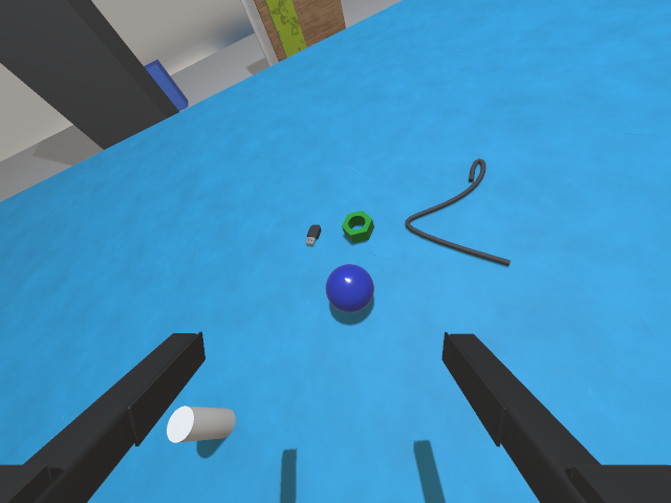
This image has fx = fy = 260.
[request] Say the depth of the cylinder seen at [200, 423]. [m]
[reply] The cylinder seen at [200, 423] sits about 0.247 m away.
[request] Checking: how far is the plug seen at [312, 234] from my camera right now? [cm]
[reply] 39.4 cm from the camera.
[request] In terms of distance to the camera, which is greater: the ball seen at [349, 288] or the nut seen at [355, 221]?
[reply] The nut is deeper.
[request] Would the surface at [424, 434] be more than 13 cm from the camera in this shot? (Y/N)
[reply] Y
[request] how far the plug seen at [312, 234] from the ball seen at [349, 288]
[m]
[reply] Close to 0.141 m.
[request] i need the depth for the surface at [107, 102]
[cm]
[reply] The depth is 171.4 cm.
